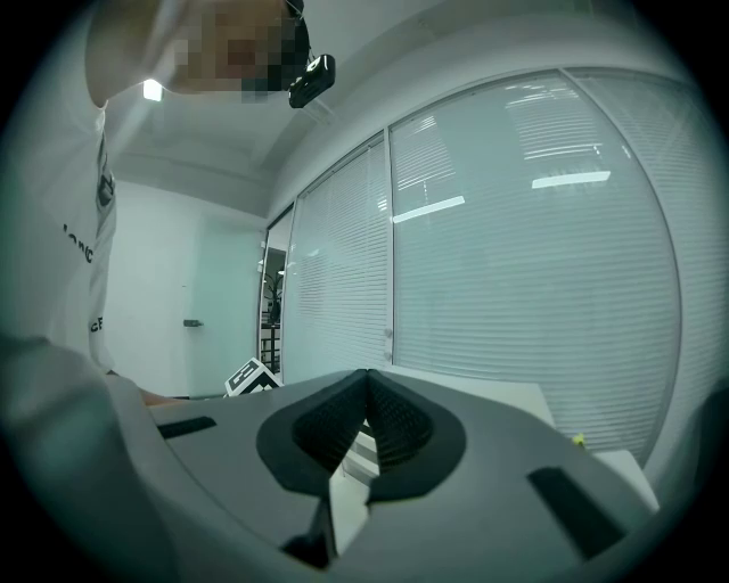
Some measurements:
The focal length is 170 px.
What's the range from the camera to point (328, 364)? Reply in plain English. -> Approximately 91.7 centimetres.
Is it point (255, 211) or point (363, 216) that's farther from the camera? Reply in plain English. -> It would be point (255, 211).
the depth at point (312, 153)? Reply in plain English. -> Somewhere near 143.6 centimetres.
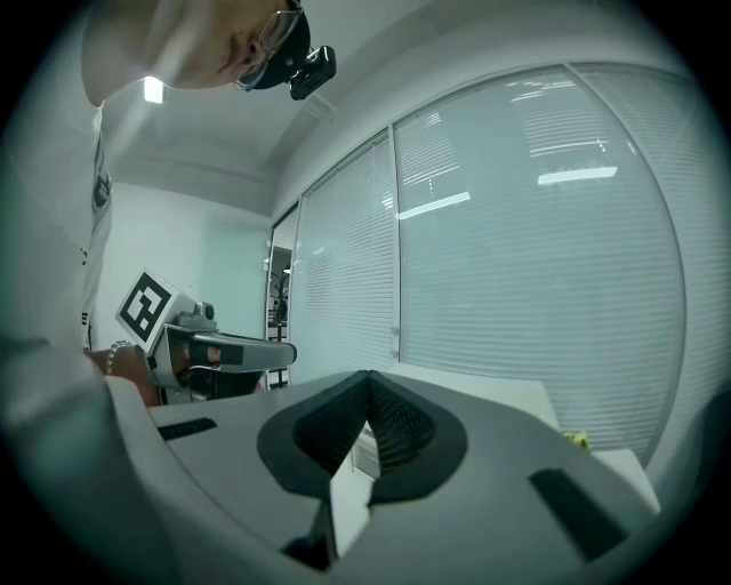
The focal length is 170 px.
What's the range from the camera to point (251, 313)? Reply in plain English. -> Approximately 187.9 centimetres.
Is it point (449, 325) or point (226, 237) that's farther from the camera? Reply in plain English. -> It would be point (226, 237).
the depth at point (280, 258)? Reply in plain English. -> Somewhere near 217.0 centimetres.
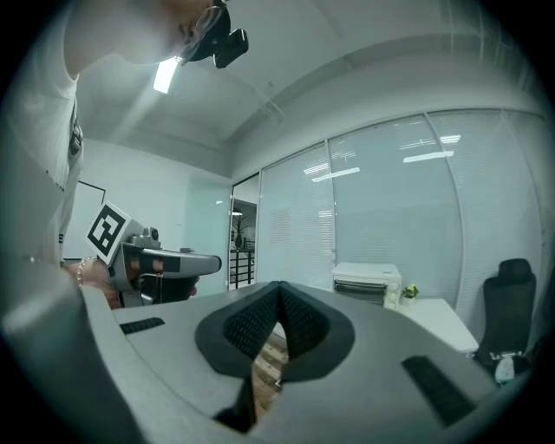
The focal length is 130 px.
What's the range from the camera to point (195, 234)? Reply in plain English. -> Approximately 196.7 centimetres.
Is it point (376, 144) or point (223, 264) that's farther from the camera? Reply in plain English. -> It would be point (223, 264).
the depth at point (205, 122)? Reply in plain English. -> Somewhere near 208.0 centimetres.
